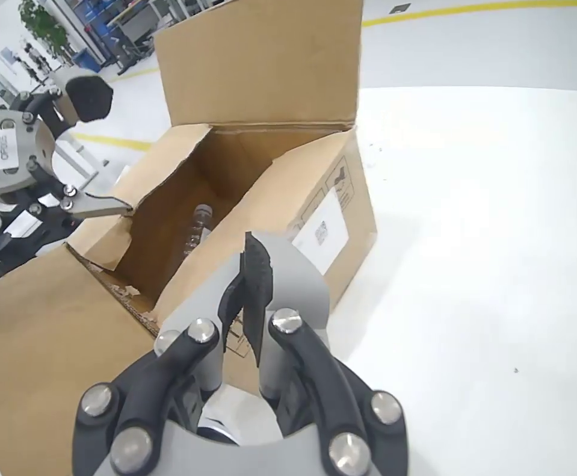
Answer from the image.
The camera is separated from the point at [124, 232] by 0.32 m.
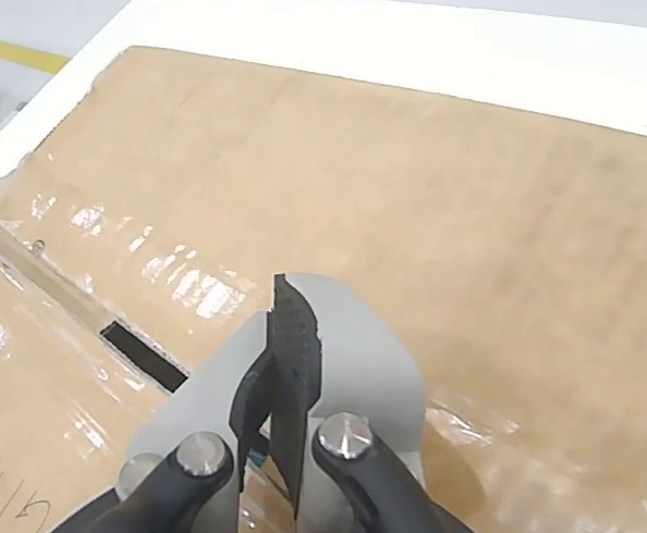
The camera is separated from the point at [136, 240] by 0.19 m.
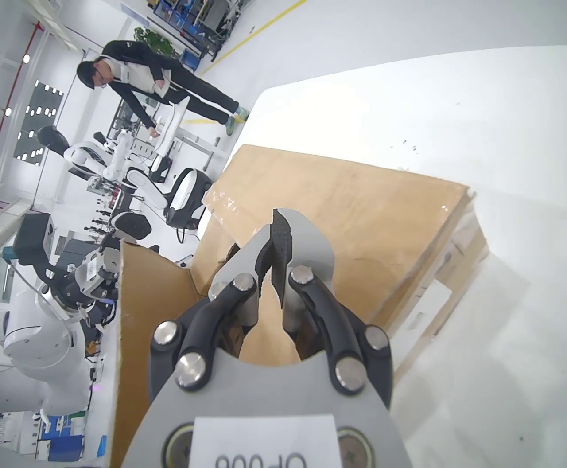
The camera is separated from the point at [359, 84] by 0.40 m.
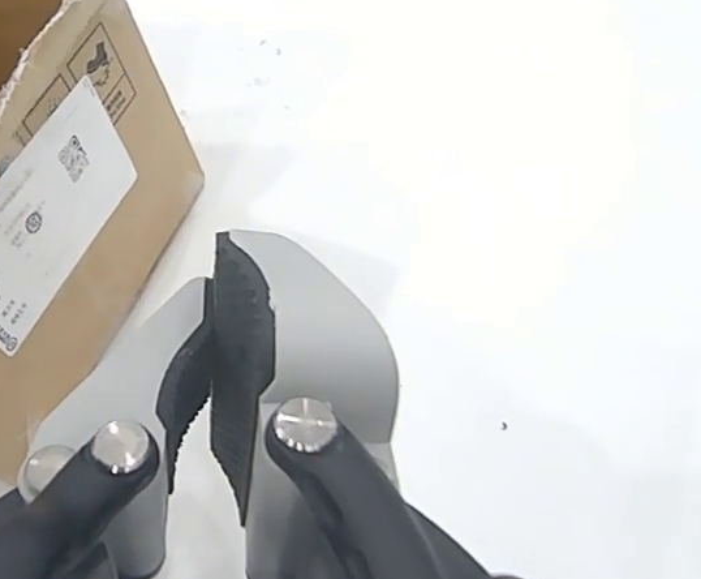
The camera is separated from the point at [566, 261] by 0.36 m.
